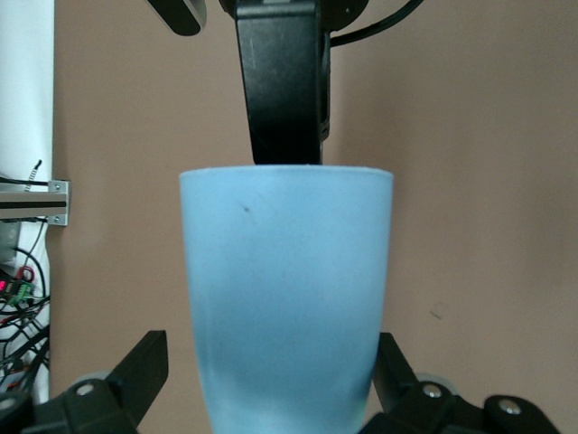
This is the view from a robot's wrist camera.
[request] Quick one: lateral offset from the jaws to the cup near x=285, y=241? Answer in a sentence.
[reply] I'd say 0.9 cm right.
[request] According to the camera on the gripper, do we move up or down to point at the cup near x=285, y=241? Answer in a sentence.
[reply] Camera frame says up.
